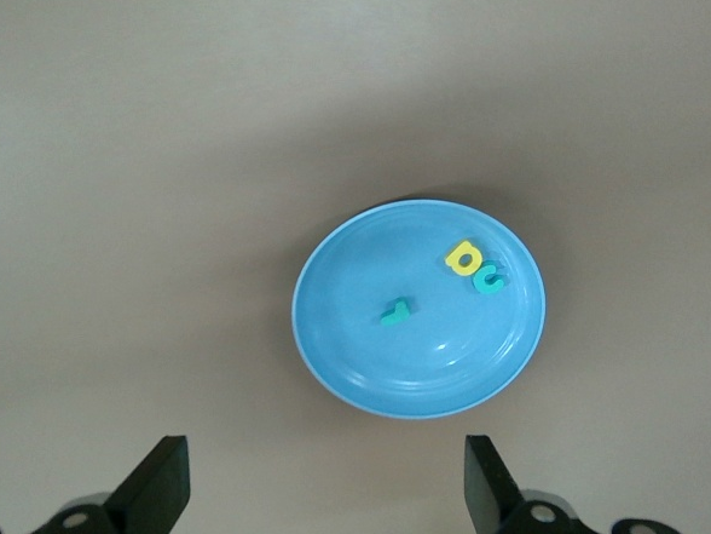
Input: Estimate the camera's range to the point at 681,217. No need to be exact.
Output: It's about 354 millimeters away.
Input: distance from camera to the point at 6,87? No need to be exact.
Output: 327 millimeters.
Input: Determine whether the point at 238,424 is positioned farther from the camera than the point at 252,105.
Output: yes
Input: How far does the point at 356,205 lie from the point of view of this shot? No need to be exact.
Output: Looks like 356 millimeters.
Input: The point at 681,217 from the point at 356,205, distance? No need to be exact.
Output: Best guess: 249 millimeters.
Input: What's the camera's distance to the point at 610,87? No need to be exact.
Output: Somewhere near 317 millimeters.
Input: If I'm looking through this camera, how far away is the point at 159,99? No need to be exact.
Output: 328 millimeters or so.
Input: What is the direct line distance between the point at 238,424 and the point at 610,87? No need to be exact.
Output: Looks like 418 millimeters.
